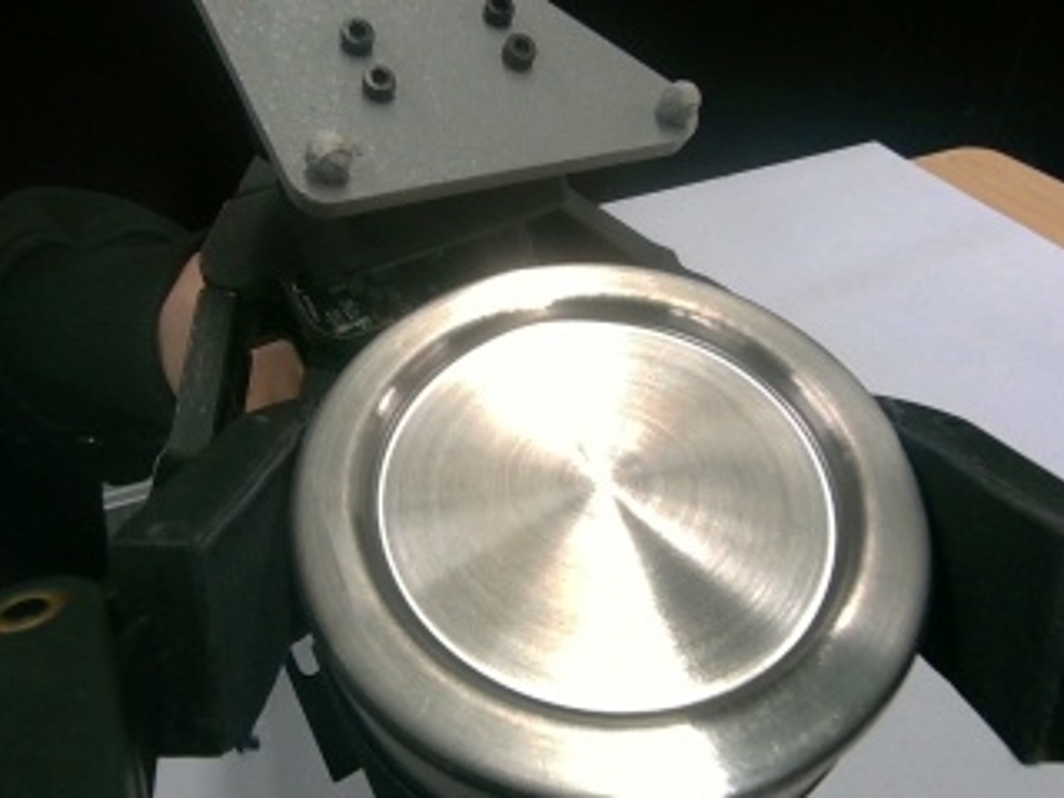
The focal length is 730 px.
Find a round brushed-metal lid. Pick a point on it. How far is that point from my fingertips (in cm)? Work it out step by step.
Where the fingertips would meet: at (581, 440), depth ≈ 11.2 cm
Round brushed-metal lid: at (610, 533), depth ≈ 7.3 cm
Forward = object depth - fingertip depth = 7.3 - 11.2 = -3.9 cm
Right of the fingertips ≈ 0.0 cm
Down from the fingertips ≈ 0.7 cm
Straight-line distance = sqrt(forward^2 + right^2 + down^2) = sqrt((-3.9)^2 + 0.0^2 + 0.7^2) = 4.0 cm
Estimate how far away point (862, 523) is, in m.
0.07
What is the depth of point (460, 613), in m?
0.07
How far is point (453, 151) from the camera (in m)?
0.10
